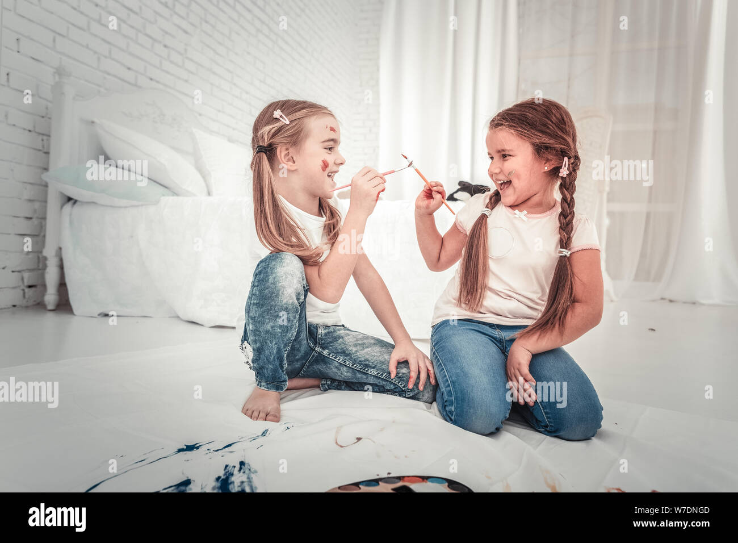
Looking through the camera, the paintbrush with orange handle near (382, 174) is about 1.18 metres away.
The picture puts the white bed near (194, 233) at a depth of 2.23 metres.
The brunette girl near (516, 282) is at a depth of 1.22 metres.
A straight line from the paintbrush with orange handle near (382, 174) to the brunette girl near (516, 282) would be 0.35 metres long.
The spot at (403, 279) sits 2.00 metres from the camera.
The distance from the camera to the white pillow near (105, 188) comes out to 2.25 metres.
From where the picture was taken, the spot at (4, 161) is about 2.26 metres away.
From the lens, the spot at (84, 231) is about 2.36 metres away.
